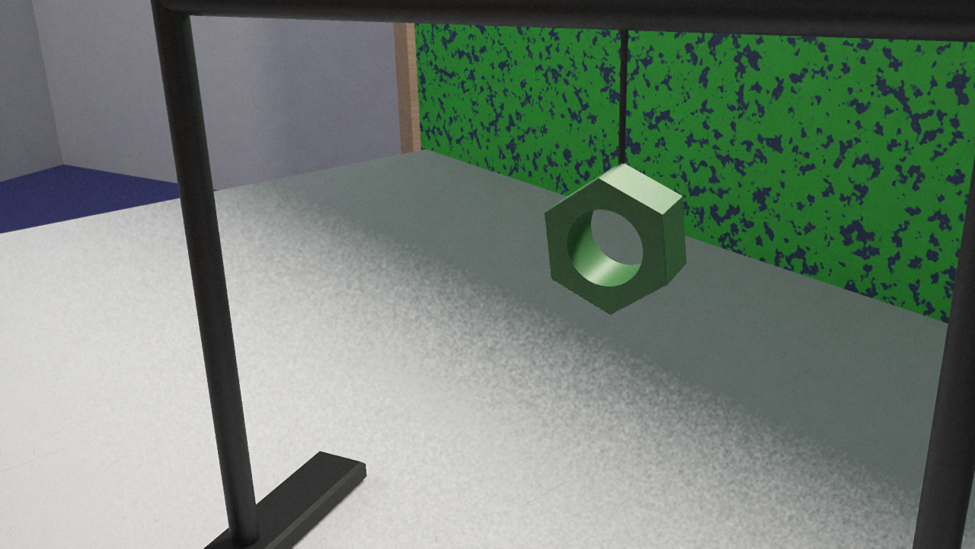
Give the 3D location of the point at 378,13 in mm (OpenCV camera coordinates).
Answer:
(-36, -87, 323)

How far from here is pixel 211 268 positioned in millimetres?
401

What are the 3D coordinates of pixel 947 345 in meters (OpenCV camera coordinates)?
(0.133, 0.021, 0.280)

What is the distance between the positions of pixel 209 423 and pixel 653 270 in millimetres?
371

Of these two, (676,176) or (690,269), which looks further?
(676,176)

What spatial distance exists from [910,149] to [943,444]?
44.1 cm

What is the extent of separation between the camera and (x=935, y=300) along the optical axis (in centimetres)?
68.7

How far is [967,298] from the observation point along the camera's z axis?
0.887 ft

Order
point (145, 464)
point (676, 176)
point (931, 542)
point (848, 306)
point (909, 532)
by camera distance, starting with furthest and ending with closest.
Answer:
point (676, 176) → point (848, 306) → point (145, 464) → point (909, 532) → point (931, 542)

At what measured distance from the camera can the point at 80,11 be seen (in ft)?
12.53

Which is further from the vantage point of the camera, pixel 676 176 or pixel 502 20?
pixel 676 176

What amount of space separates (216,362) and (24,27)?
4.07 m

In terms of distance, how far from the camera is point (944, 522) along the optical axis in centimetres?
29.5

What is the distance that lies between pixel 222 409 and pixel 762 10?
28.0 cm

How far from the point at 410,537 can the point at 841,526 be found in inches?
8.24

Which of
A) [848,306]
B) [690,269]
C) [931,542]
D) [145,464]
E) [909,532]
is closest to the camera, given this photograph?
[931,542]

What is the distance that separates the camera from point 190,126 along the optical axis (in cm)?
37.9

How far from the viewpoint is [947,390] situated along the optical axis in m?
0.28

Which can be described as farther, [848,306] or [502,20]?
[848,306]

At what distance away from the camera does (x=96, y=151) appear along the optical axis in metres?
4.05

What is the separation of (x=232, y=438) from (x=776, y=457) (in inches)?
11.41

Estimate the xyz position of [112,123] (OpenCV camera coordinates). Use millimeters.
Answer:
(-1521, -613, 3941)

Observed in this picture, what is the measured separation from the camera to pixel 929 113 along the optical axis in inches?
25.90
